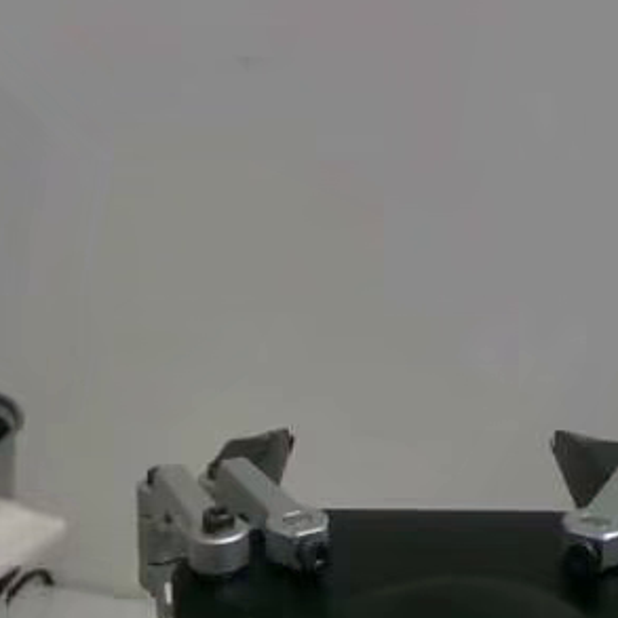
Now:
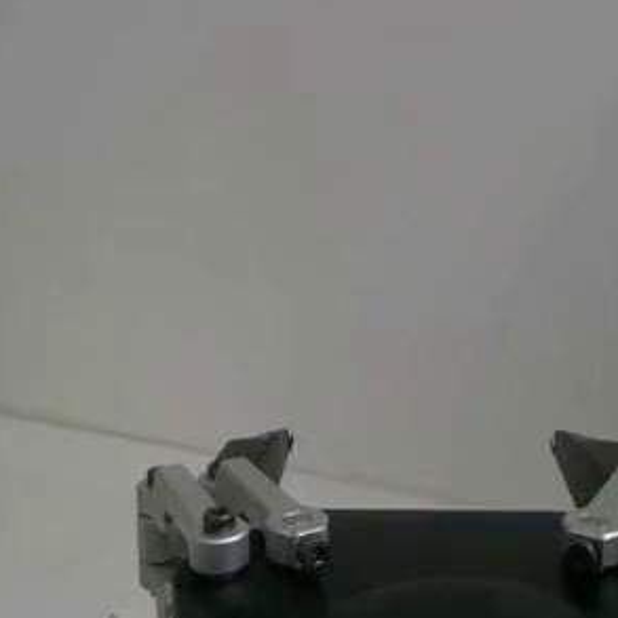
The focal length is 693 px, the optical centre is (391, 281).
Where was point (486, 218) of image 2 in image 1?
[605, 376]
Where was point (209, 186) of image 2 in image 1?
[332, 368]
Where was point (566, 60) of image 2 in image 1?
out of view
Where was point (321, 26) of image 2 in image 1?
[425, 212]
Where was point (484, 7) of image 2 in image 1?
[578, 178]
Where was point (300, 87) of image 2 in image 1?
[410, 269]
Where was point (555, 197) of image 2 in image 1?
out of view
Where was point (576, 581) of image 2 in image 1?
on the gripper
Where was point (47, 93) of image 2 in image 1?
[178, 297]
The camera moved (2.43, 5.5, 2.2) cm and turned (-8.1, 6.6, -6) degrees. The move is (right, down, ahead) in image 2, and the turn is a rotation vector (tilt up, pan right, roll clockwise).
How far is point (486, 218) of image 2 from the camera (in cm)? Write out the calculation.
In image 1: (605, 376)
Lens distortion: small
With the camera's turn undone = (605, 376) rotated by (8.1, -6.6, 6) degrees = (513, 293)
Parallax in y = 293 − 218 = 75 px
Pixels from centre = 293 − 281 = 12 px
Depth = (focal length × move down − pixels from centre × move ahead) ÷ parallax = (693 × 5.5 − 12 × 2.2) ÷ 75 = (3811.5 − 26.4) ÷ 75 = 3785.1 ÷ 75 = 50.5 cm
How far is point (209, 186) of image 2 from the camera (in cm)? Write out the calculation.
In image 1: (332, 368)
Lens distortion: small
With the camera's turn undone = (332, 368) rotated by (8.1, -6.6, 6) degrees = (247, 259)
Parallax in y = 259 − 186 = 73 px
Pixels from centre = 259 − 281 = -22 px
Depth = (focal length × move down − pixels from centre × move ahead) ÷ parallax = (693 × 5.5 − (-22) × 2.2) ÷ 73 = (3811.5 − (-48.4)) ÷ 73 = 3859.9 ÷ 73 = 52.9 cm
